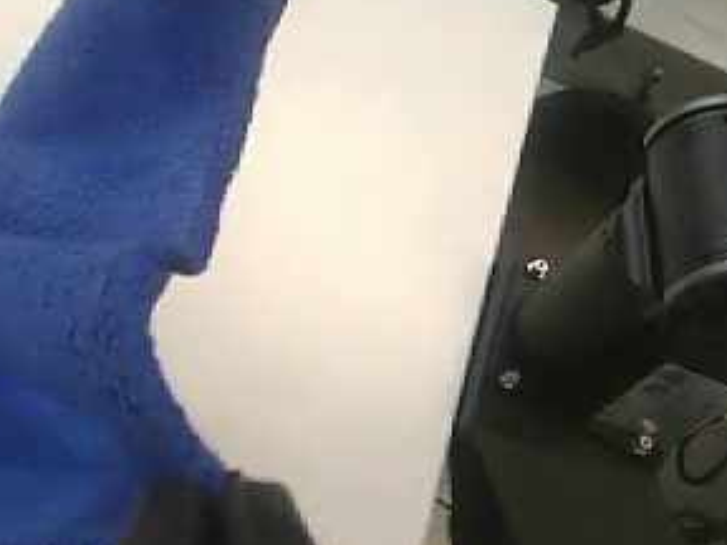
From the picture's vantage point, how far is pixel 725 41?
5.648 feet

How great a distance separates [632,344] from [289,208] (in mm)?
176

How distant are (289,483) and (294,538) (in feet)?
1.47

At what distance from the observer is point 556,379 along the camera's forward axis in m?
0.60

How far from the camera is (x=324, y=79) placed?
682 mm

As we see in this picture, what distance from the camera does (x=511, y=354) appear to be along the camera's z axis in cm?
61.6

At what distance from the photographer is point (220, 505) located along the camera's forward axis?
0.11m

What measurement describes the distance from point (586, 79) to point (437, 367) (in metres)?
1.23

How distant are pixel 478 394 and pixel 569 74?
1.23 m

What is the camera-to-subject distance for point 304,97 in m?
0.67

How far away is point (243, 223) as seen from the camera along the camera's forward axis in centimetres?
60.9

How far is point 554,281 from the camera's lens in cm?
60.3

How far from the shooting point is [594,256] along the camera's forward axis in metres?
0.57

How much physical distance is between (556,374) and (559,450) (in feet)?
0.12

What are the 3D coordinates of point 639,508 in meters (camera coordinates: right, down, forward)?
(0.128, 0.111, 0.616)

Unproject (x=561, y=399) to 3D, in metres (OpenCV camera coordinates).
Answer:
(0.092, 0.060, 0.610)

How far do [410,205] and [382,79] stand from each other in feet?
0.28

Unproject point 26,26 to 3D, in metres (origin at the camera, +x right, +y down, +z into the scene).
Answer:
(-0.174, -0.128, 0.625)
